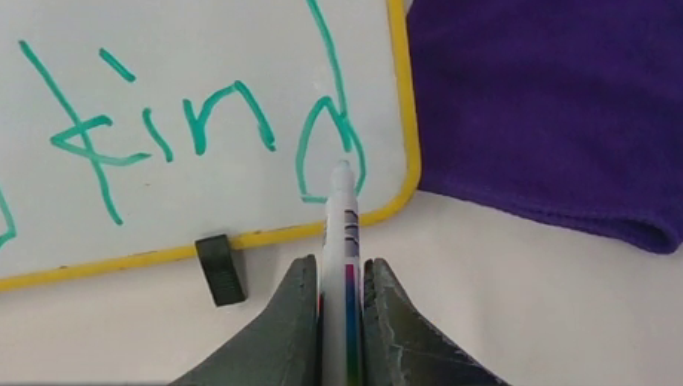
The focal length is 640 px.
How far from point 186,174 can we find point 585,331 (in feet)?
0.570

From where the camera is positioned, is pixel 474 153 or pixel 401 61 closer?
pixel 401 61

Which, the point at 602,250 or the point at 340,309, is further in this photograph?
the point at 602,250

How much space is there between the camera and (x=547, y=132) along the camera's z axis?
283 mm

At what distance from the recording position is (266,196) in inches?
10.42

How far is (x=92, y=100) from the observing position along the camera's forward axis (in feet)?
0.795

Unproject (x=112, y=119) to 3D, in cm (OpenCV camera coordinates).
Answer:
(-8.7, -2.8, 24.6)

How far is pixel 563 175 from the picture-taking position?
27.4 cm

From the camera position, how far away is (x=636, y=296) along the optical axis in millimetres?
262

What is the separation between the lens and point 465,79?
0.300 m

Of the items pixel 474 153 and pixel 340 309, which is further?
pixel 474 153

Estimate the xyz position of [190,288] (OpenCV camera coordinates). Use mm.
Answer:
(-67, 43, 289)

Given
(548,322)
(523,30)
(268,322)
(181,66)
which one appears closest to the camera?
(268,322)

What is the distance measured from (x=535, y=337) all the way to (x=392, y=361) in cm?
19.1

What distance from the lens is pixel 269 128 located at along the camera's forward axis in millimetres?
251

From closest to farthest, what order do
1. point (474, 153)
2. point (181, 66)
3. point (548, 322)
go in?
point (181, 66) < point (548, 322) < point (474, 153)

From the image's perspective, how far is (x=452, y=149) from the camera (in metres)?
0.286

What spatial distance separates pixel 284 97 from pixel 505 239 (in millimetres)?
114

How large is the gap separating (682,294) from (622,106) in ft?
0.279

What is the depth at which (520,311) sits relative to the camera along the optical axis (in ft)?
0.872

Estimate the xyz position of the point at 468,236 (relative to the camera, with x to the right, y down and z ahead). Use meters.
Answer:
(0.056, 0.019, 0.283)

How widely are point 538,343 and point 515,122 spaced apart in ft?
0.319

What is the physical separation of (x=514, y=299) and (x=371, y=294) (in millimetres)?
166
